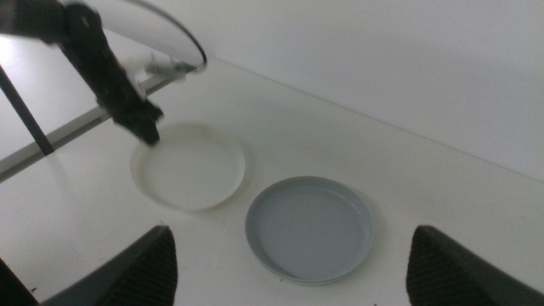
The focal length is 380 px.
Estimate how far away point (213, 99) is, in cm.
83.1
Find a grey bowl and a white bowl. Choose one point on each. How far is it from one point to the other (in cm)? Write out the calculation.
Grey bowl: at (310, 229), depth ~ 56.3 cm
White bowl: at (189, 166), depth ~ 67.3 cm
Difference across the image ~ 21.9 cm
Depth difference = 67.3 - 56.3 = 11.0 cm
Total distance = sqrt(difference across the image**2 + depth difference**2) = sqrt(21.9**2 + 11.0**2) = 24.5 cm
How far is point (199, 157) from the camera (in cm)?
68.9
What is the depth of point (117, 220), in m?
0.594
